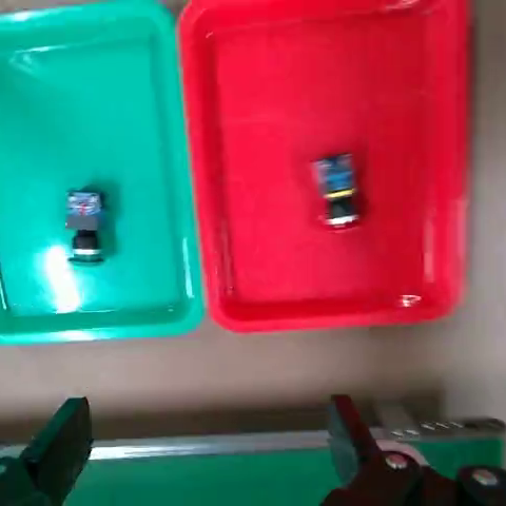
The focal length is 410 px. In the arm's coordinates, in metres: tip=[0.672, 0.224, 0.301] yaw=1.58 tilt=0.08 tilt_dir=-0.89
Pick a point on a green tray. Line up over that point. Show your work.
Green tray: pixel (50, 102)
Spot straight below the gripper: (246, 260)
Gap right in the picture ≈ -0.204 m
Gap up in the picture ≈ 0.168 m
Picture right, in the arm's axes = (cos(yaw), sin(yaw)) = (cos(1.58), sin(1.58)) = (-0.009, 1.000)
Picture up, in the arm's axes = (-sin(yaw), cos(yaw)) = (-1.000, -0.009)
Move = gap right × picture right + gap up × picture up = -0.204 × (-0.009, 1.000) + 0.168 × (-1.000, -0.009) = (-0.166, -0.206) m
New position = tip + move = (0.672, 0.224) + (-0.166, -0.206) = (0.506, 0.018) m
Distance to move = √((-0.166)² + (-0.206)²) = 0.265 m
Lined up to begin with (within 0.02 m)? 0.265 ≥ 0.02, so no
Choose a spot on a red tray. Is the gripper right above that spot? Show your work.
Red tray: pixel (295, 83)
Spot straight below the gripper: (246, 260)
Gap right in the picture ≈ 0.051 m
Gap up in the picture ≈ 0.181 m
Picture right, in the arm's axes = (cos(yaw), sin(yaw)) = (cos(1.58), sin(1.58)) = (-0.009, 1.000)
Picture up, in the arm's axes = (-sin(yaw), cos(yaw)) = (-1.000, -0.009)
Move = gap right × picture right + gap up × picture up = 0.051 × (-0.009, 1.000) + 0.181 × (-1.000, -0.009) = (-0.181, 0.049) m
New position = tip + move = (0.672, 0.224) + (-0.181, 0.049) = (0.491, 0.273) m
Distance to move = √((-0.181)² + 0.049²) = 0.188 m
Lined up (within 0.02 m)? 0.188 ≥ 0.02, so no
